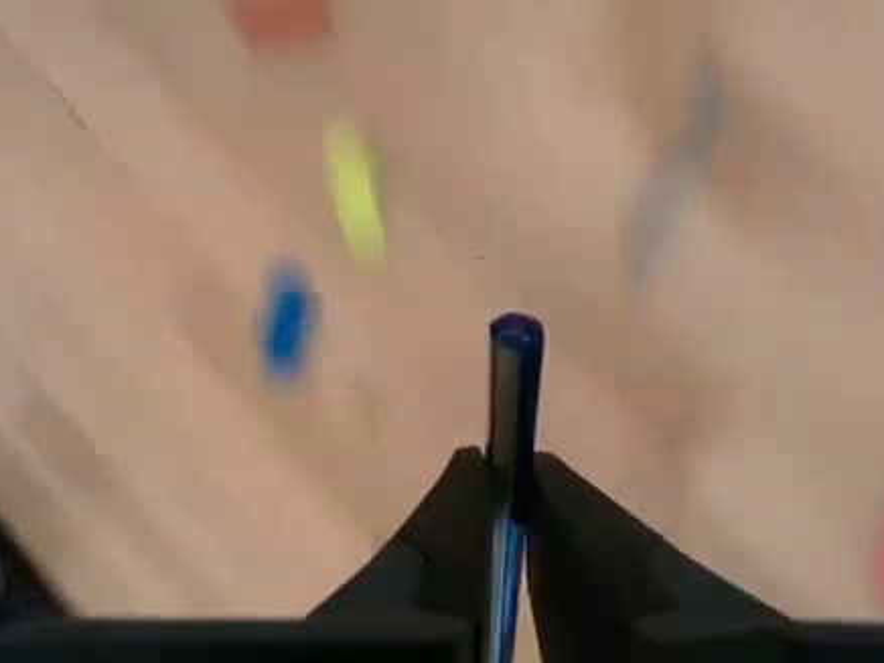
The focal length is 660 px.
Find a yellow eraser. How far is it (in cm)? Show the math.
Position in the image: (351, 165)
Edge pixels: (342, 123), (365, 261)
Size in pixels = sqrt((365 - 342)**2 + (261 - 123)**2) = 140 px
Real size ~ 7.0 cm
Distance from the camera = focal length * real size / size in pixels = 660 * 7.0 / 140 = 33.0 cm
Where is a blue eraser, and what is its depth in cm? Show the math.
Position in the image: (286, 321)
Edge pixels: (276, 374), (299, 265)
Size in pixels = sqrt((299 - 276)**2 + (374 - 265)**2) = 111 px
Real size ~ 6.0 cm
Distance from the camera = focal length * real size / size in pixels = 660 * 6.0 / 111 = 35.7 cm
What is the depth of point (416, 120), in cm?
31.9
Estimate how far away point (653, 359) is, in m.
0.296
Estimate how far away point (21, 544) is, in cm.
42.5
